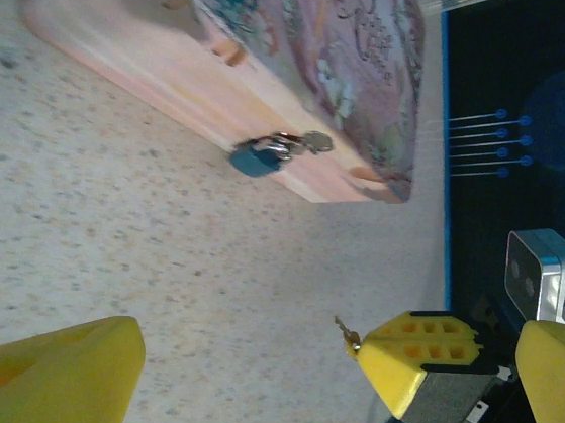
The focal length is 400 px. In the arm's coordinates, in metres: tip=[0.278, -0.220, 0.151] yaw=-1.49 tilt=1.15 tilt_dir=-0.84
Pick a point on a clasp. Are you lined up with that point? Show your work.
Clasp: at (308, 141)
Going straight down, the gripper lands at: (39, 295)
Offset right in the image ≈ 0.088 m
Offset up in the image ≈ 0.075 m
Image right, in the arm's axes = (cos(yaw), sin(yaw)) = (cos(-1.49), sin(-1.49)) = (0.081, -0.997)
Image up, in the arm's axes = (-sin(yaw), cos(yaw)) = (0.997, 0.081)
Move = offset right × image right + offset up × image up = 0.088 × (0.081, -0.997) + 0.075 × (0.997, 0.081) = (0.082, -0.082) m
Target = tip + move = (0.278, -0.220) + (0.082, -0.082) = (0.360, -0.302) m
Length of the move = √(0.082² + (-0.082)²) = 0.116 m
Lined up (within 0.02 m)? 0.116 ≥ 0.02, so no
